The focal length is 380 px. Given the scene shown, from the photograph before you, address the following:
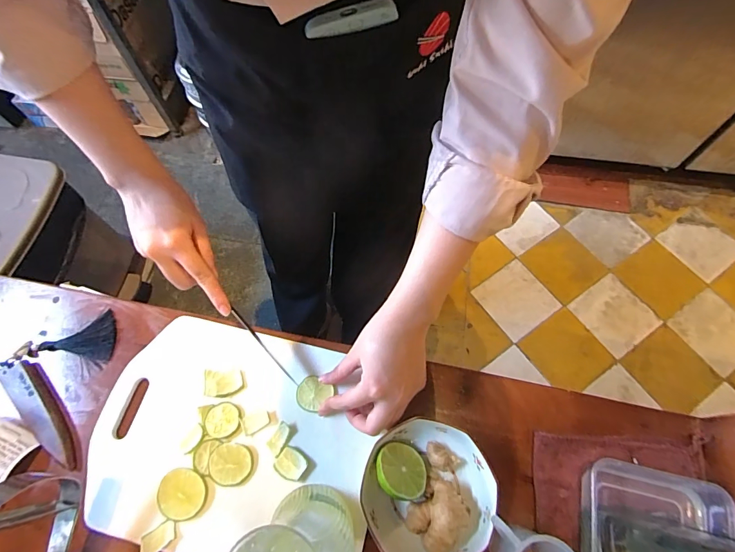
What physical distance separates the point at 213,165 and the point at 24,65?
4.308 feet

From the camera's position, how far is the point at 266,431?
38.7 centimetres

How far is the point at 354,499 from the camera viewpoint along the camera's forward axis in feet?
1.19

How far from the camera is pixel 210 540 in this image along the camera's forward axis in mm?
355

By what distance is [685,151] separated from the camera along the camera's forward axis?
1136 millimetres

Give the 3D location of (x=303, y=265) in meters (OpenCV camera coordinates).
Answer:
(-0.140, -0.023, 0.827)

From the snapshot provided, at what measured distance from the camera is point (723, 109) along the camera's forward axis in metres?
1.02

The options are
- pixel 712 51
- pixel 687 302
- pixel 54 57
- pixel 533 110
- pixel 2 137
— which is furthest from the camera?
pixel 2 137

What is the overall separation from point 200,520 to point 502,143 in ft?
1.40

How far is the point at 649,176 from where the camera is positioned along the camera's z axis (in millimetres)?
1467

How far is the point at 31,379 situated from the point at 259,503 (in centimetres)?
28.8

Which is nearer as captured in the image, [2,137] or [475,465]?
[475,465]

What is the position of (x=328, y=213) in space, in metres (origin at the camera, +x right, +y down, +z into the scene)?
(-0.069, -0.111, 0.683)

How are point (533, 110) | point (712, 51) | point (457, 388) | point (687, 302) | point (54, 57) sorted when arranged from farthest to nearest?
point (687, 302) > point (712, 51) > point (457, 388) > point (54, 57) > point (533, 110)

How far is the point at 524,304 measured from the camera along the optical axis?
121.1cm

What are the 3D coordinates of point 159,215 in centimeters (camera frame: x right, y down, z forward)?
(-19.7, -5.7, 36.2)

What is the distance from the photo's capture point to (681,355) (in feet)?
3.77

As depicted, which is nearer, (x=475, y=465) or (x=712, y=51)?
(x=475, y=465)

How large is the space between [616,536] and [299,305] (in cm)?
74.5

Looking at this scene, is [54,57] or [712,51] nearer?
[54,57]

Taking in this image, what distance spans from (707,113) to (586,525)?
1.24 metres

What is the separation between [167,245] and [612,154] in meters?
1.42

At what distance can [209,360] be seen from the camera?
1.367ft
